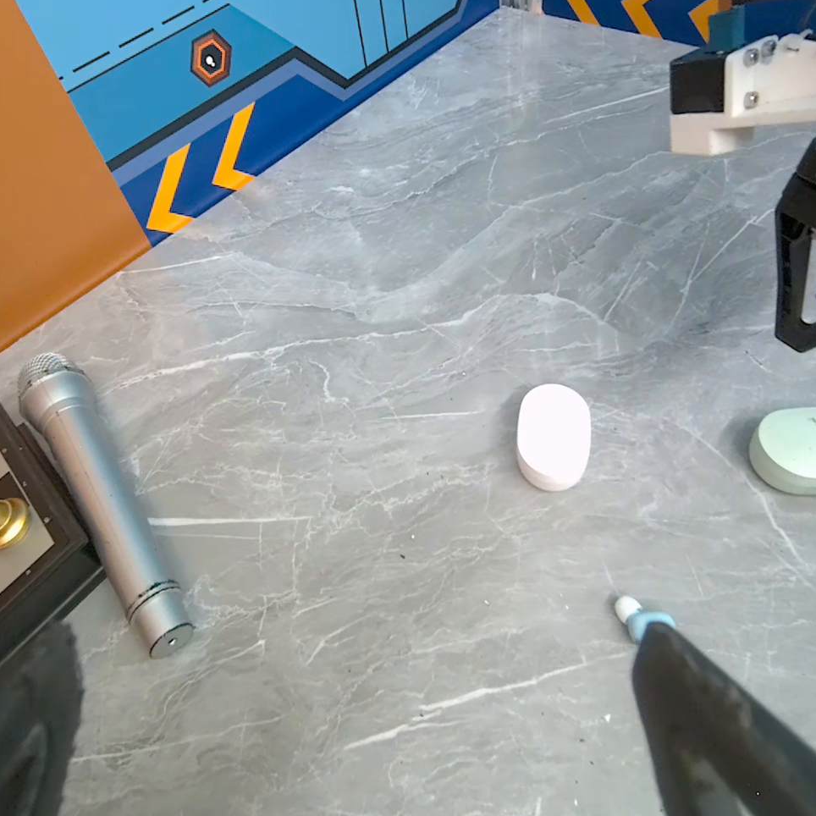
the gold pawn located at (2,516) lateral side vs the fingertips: left
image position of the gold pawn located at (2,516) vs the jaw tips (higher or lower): higher
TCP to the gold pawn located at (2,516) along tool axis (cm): 19.4
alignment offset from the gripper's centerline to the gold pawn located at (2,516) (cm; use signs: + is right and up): -20.5, -15.2
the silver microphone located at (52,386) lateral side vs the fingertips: left
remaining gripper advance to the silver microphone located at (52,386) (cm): 28.7
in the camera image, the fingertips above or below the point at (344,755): above
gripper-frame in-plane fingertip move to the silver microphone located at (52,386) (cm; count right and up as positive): -21.2, -12.6
